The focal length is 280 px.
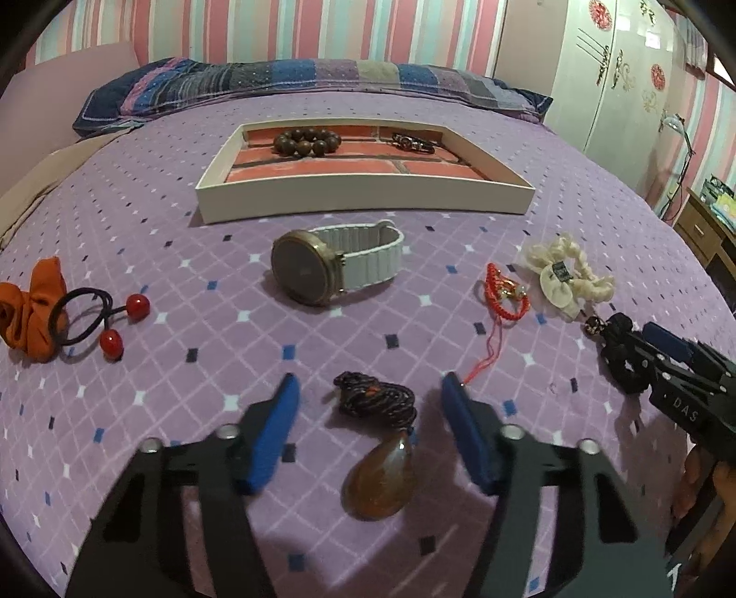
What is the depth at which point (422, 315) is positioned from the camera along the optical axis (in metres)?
0.159

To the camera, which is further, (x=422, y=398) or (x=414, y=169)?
(x=414, y=169)

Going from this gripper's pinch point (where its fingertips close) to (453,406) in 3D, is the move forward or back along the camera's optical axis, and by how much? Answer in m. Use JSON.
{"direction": "back", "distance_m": 0.031}

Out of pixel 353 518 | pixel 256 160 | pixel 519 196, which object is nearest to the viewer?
pixel 353 518

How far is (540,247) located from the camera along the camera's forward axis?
18.8cm

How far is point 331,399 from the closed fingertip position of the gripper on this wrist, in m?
0.021

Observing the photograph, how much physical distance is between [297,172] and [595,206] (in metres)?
0.491

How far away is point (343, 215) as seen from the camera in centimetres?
22.5

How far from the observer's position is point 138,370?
0.366 feet

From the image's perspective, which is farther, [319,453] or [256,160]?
[256,160]

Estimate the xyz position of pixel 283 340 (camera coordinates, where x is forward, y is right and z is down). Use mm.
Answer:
(141, -44, 20)

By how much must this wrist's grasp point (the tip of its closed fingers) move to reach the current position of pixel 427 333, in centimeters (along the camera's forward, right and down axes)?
(2.0, 3.2, -1.8)

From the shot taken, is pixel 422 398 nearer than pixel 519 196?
Yes

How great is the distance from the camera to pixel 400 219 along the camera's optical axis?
8.96 inches

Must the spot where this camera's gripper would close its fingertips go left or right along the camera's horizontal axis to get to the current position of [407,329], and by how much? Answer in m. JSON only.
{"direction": "right", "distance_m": 0.021}

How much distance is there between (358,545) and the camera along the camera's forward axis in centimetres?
8.0

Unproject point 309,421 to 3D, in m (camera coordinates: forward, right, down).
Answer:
(0.114, -0.025, 0.052)

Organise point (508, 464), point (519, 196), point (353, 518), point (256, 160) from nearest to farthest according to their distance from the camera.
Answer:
point (508, 464), point (353, 518), point (519, 196), point (256, 160)

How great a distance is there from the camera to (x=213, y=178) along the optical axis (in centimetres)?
22.0

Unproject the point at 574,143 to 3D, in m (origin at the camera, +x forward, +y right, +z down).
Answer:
(1.104, 1.181, -0.905)

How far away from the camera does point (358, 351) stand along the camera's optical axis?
14.1cm

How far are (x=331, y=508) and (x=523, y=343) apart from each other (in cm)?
13.5

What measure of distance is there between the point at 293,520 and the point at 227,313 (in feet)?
0.368

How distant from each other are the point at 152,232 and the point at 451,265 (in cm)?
25.1

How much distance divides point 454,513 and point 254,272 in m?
0.172

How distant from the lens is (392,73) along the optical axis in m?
0.833

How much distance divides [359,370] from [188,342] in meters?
0.093
